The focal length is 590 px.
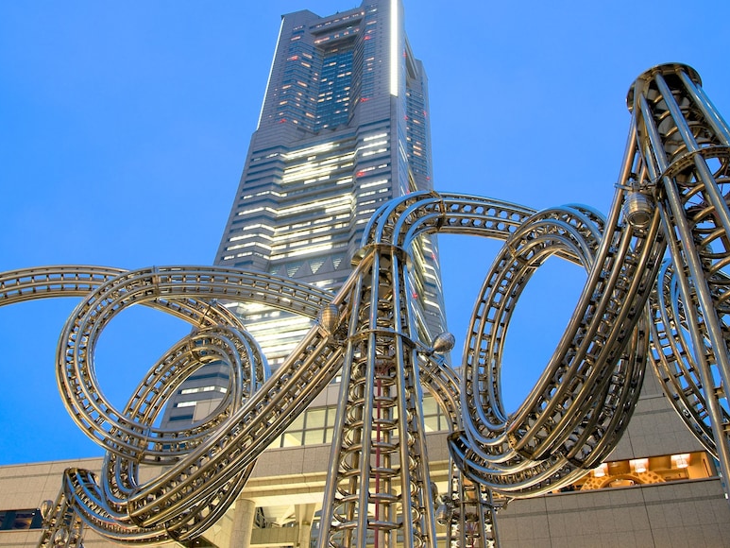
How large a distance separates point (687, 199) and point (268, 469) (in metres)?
24.8

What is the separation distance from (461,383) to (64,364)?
11144 mm

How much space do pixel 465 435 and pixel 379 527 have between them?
4454mm

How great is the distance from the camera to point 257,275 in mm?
19065

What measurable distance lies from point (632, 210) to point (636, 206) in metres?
0.08

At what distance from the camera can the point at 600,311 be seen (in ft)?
32.3

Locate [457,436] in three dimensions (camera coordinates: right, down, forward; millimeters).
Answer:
(2142, 3766, 13816)

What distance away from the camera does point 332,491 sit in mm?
9964

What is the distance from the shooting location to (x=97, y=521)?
17.9 m

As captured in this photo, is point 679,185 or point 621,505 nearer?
point 679,185

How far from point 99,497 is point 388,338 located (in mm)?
12182

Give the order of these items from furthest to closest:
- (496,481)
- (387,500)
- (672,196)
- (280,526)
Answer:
(280,526), (496,481), (387,500), (672,196)

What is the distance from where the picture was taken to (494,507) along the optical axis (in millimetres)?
16309

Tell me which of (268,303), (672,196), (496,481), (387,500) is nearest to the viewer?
(672,196)

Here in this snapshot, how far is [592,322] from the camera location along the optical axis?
10.0 m

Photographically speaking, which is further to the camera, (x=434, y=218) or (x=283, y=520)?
(x=283, y=520)

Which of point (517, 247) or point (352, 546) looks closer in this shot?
point (352, 546)

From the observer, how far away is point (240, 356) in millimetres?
19002

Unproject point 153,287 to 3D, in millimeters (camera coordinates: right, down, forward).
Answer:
(-6593, 429, 18242)

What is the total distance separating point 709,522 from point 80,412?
2174 cm

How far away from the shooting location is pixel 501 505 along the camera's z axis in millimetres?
17180

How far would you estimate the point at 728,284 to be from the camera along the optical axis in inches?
260

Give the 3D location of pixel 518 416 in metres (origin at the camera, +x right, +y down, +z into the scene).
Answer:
(2.91, 2.70, 11.31)
